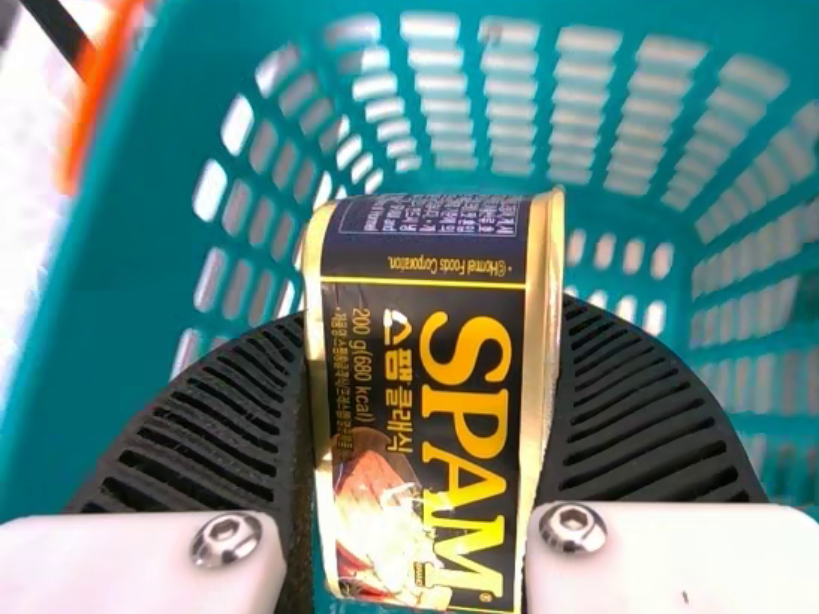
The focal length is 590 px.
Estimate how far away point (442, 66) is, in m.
0.27
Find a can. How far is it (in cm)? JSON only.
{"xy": [434, 291], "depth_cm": 10.4}
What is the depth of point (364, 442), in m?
0.11
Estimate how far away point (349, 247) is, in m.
0.11
